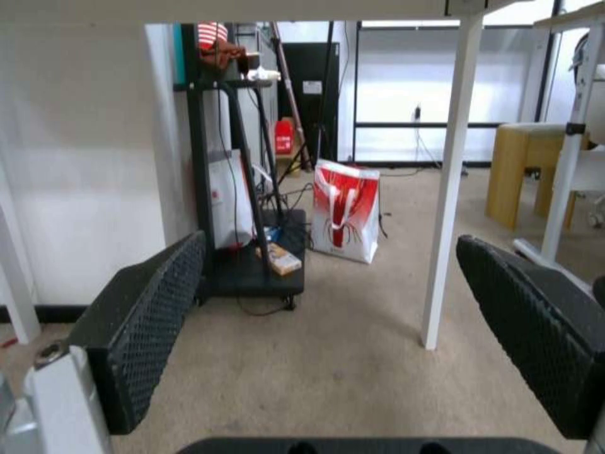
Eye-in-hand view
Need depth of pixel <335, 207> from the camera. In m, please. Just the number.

1.331

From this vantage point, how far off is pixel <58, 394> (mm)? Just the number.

59

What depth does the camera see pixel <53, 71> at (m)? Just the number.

0.819

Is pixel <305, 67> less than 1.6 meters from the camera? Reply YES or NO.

NO

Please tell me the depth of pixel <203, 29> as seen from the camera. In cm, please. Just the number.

94.4

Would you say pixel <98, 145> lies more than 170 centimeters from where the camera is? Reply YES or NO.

NO

